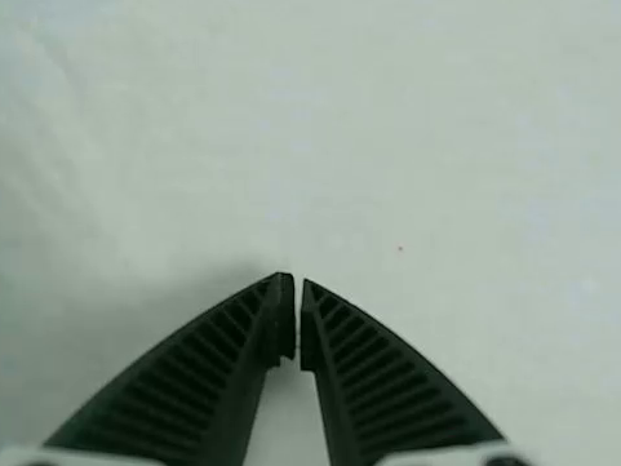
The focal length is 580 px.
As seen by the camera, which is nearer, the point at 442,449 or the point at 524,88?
the point at 442,449

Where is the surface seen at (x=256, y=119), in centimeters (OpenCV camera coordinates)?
(-1.2, -2.6, 13.3)

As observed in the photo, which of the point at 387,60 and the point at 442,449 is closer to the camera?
the point at 442,449

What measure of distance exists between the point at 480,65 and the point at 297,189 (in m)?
0.05

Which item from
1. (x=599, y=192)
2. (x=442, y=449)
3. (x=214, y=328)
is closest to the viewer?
(x=442, y=449)

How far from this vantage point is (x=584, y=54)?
0.433 ft

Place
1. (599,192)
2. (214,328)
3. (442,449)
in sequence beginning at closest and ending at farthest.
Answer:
(442,449), (214,328), (599,192)

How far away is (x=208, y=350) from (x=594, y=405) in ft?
0.31

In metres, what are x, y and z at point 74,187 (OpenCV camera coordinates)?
(-0.054, -0.010, 0.134)

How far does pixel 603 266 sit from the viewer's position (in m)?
0.14

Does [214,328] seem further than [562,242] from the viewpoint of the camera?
No

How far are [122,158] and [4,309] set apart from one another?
0.04 meters

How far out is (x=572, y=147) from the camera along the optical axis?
0.435ft

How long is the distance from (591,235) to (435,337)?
4.3 cm

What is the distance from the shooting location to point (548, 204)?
0.13 m

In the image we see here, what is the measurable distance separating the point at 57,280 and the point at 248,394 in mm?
59

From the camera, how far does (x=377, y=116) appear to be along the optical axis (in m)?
0.13

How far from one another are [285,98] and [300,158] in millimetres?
14

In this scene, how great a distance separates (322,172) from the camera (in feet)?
0.43

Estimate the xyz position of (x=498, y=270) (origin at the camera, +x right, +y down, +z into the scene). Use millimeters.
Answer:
(44, 9, 135)

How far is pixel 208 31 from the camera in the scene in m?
0.13

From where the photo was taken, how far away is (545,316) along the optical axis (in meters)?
0.14

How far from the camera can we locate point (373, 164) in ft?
0.43
